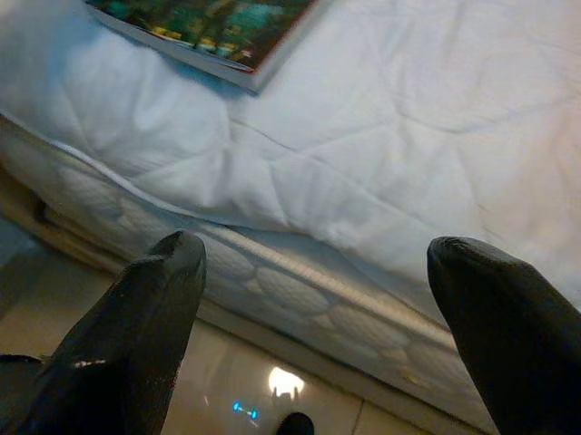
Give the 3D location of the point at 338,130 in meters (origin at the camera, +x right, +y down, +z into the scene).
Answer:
(0.031, -0.053, 0.230)

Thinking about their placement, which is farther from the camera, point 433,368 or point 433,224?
point 433,368

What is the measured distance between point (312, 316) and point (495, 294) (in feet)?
0.887

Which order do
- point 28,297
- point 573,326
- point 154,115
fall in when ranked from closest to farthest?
point 573,326 → point 154,115 → point 28,297

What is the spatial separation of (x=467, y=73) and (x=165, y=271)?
24.1 cm

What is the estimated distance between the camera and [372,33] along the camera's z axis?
253 mm

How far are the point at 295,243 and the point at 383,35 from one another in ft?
0.523

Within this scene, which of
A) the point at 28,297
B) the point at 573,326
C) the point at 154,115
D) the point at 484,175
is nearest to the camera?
the point at 573,326

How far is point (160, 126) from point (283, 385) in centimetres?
60.9

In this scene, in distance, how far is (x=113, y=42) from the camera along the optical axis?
258mm

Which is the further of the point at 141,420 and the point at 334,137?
the point at 334,137

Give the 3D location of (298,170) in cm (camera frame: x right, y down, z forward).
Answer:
(0.6, -2.8, 23.3)

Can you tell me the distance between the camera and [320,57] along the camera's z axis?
24.4cm

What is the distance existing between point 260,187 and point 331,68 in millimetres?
92

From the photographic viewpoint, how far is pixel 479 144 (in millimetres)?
219

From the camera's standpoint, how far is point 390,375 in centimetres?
37.2

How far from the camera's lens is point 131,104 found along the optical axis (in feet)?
0.833

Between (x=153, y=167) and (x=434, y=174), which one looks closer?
(x=434, y=174)

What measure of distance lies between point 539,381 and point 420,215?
0.162 m

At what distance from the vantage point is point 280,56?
0.782 ft

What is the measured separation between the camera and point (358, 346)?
337mm

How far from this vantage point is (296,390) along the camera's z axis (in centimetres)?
70.4

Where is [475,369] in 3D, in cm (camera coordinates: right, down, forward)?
(4.2, 3.4, 8.1)
